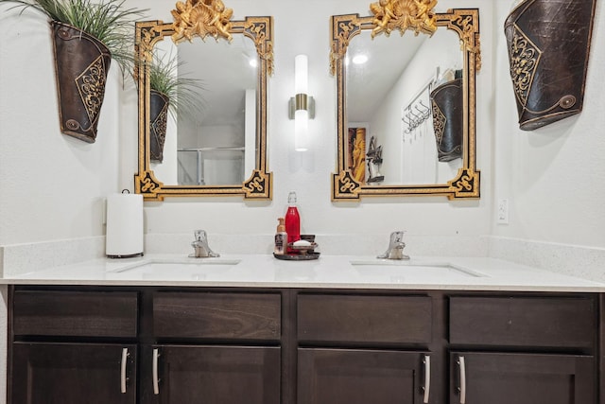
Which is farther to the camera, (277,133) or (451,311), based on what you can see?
(277,133)

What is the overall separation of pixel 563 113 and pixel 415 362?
40.1 inches

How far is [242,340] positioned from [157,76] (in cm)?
146

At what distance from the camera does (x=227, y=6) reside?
1605 mm

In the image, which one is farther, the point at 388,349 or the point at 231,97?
the point at 231,97

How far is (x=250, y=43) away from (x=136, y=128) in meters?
0.78

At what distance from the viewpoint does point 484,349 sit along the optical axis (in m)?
0.93

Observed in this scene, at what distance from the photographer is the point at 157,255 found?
1.52 m

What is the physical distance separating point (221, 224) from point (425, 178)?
1.11 metres

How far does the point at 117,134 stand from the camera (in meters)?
1.60

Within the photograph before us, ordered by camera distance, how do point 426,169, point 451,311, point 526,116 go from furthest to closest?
point 426,169
point 526,116
point 451,311

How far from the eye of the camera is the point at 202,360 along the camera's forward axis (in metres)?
0.96

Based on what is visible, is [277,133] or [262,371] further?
[277,133]

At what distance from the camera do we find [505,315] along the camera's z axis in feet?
3.00

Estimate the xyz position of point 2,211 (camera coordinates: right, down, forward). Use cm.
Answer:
(-103, 3, 100)

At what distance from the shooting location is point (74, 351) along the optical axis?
978 mm

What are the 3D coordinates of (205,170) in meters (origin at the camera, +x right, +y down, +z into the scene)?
(-0.53, -0.17, 1.59)

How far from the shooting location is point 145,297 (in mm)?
989

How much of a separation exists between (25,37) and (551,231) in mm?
2147

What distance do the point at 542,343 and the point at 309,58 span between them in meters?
1.57

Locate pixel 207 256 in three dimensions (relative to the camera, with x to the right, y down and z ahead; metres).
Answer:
(-0.48, 0.27, 1.46)

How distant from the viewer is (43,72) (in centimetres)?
115

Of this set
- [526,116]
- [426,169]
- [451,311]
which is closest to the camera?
[451,311]
